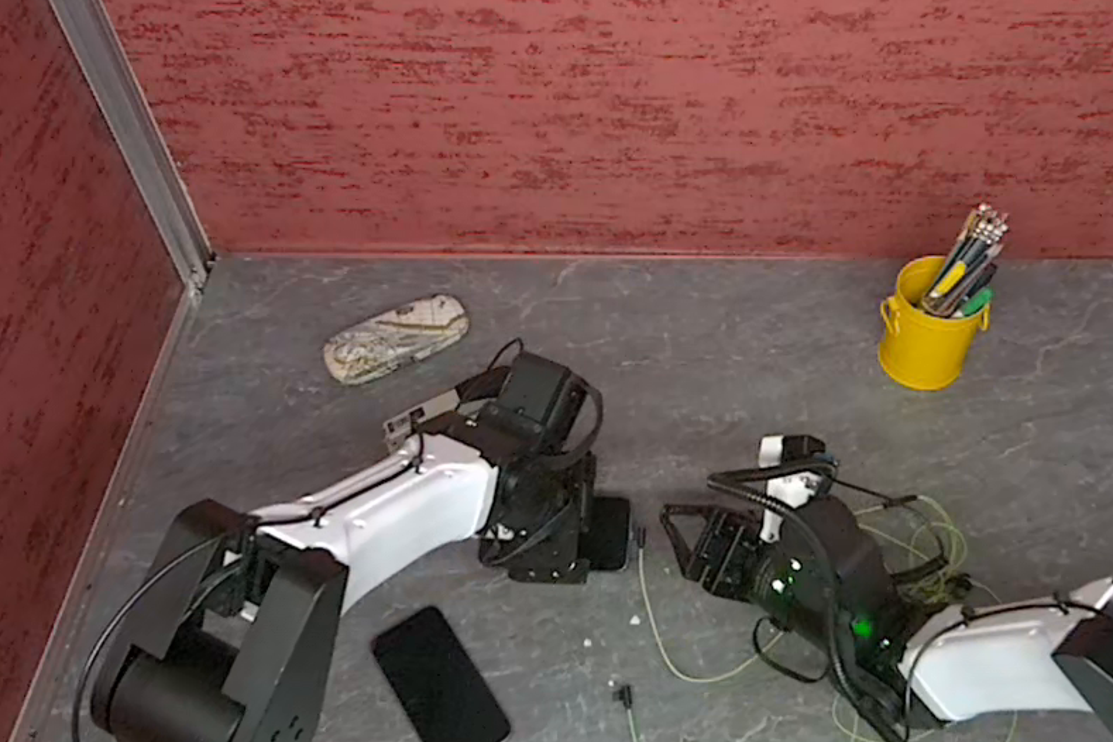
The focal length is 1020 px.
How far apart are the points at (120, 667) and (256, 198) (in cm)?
81.0
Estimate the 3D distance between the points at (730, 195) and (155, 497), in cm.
69.9
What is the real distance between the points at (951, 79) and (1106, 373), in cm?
37.2
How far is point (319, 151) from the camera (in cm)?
114.4
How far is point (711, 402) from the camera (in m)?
1.113
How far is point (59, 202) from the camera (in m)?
0.985
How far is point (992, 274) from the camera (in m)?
1.049
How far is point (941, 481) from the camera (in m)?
1.049
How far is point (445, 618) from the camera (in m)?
0.938
